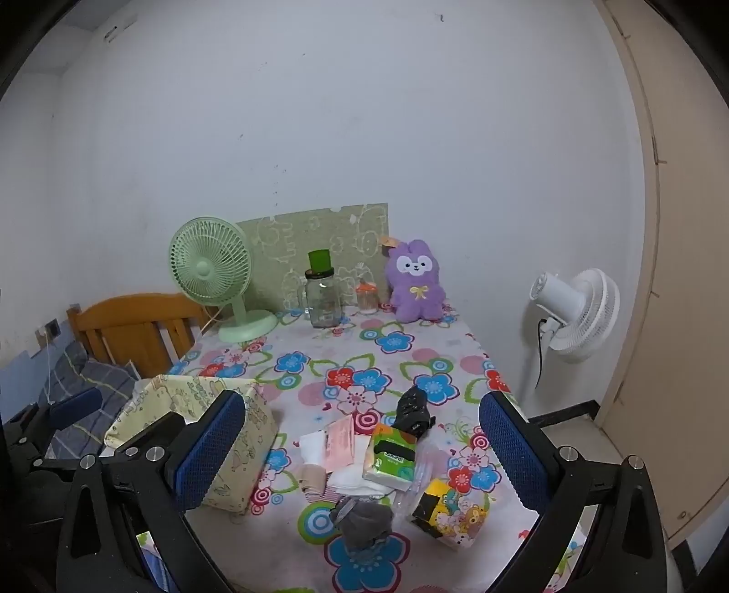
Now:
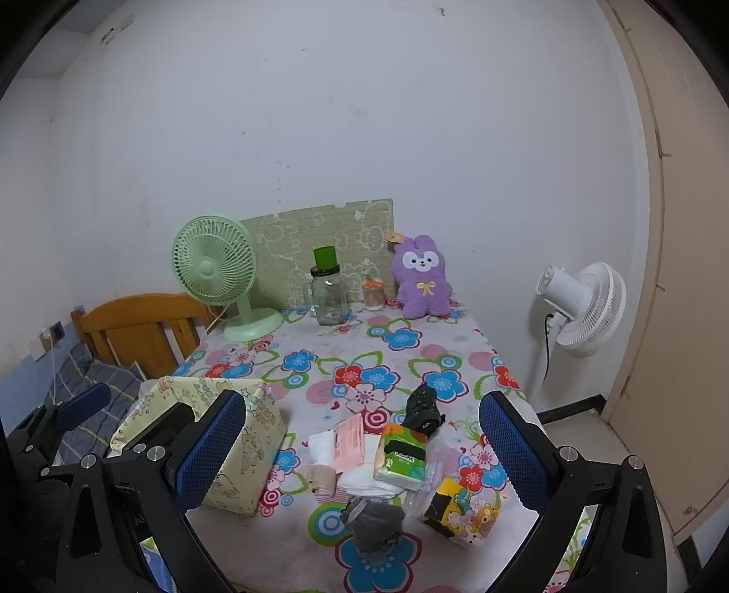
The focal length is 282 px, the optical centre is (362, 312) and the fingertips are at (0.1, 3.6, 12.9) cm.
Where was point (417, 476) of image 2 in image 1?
[406, 476]
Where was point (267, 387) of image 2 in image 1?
[260, 387]
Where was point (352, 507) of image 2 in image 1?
[341, 507]
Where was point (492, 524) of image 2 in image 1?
[480, 525]
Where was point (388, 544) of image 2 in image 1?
[376, 543]
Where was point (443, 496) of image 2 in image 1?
[431, 497]
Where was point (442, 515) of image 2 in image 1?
[430, 515]
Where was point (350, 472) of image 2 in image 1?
[340, 472]
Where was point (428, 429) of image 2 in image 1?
[418, 431]
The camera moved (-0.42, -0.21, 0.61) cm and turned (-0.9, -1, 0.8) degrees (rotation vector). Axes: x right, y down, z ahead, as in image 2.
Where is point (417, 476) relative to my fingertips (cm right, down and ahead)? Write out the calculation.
In image 1: (406, 476)
Lens distortion: too large to triangulate
Depth ≈ 24.4 cm
Right of the camera ≈ 5.6 cm
Down from the camera ≈ 16.4 cm
From the fingertips = (right, down, depth) - fingertips = (5.6, 16.4, 24.4) - (0.1, 3.6, 12.9) = (5.5, 12.8, 11.5) cm
Between the fingers? no
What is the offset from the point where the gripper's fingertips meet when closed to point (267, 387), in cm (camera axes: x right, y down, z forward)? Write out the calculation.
In image 1: (260, 387)
Lens distortion: small
With the camera's turn undone = (260, 387) rotated by (0.9, 1, -0.8) degrees = (267, 383)
Disparity in y = 383 - 387 = -4 px, too small to triangulate
Depth ≈ 33.4 cm
Right of the camera ≈ -12.0 cm
Down from the camera ≈ 9.5 cm
From the fingertips = (right, down, depth) - fingertips = (-12.0, 9.5, 33.4) - (0.1, 3.6, 12.9) = (-12.1, 5.9, 20.5) cm
Between the fingers? no
